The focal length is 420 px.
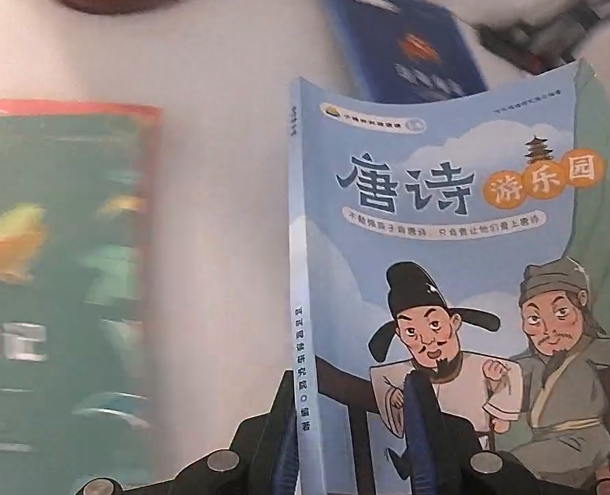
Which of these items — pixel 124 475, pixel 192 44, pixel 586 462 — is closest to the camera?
pixel 586 462

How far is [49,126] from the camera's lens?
0.18 m

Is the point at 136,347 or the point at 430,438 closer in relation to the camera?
the point at 430,438

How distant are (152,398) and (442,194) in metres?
0.17

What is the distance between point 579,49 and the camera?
40.3cm

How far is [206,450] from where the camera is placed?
18.5 cm

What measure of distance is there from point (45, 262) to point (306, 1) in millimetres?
295

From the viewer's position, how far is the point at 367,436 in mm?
119

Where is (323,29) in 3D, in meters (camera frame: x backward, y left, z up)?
(-0.316, -0.011, 0.182)

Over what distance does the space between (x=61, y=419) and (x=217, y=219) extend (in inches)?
5.23

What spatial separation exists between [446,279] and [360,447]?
0.08 m

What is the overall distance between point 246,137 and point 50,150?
0.396ft

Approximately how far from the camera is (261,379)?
209mm

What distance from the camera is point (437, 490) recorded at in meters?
0.07

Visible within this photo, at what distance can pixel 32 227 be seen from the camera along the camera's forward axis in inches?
6.28

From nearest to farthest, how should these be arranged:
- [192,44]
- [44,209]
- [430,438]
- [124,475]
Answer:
[430,438]
[124,475]
[44,209]
[192,44]

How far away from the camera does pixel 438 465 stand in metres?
0.07

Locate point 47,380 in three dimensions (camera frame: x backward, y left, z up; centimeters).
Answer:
(-14.3, 10.7, -5.1)

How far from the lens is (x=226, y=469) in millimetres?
74

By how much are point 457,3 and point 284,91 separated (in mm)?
272

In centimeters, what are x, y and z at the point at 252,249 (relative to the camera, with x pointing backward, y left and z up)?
(-23.2, 2.9, -0.1)

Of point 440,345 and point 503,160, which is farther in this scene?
point 503,160

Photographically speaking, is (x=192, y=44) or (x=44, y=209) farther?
(x=192, y=44)
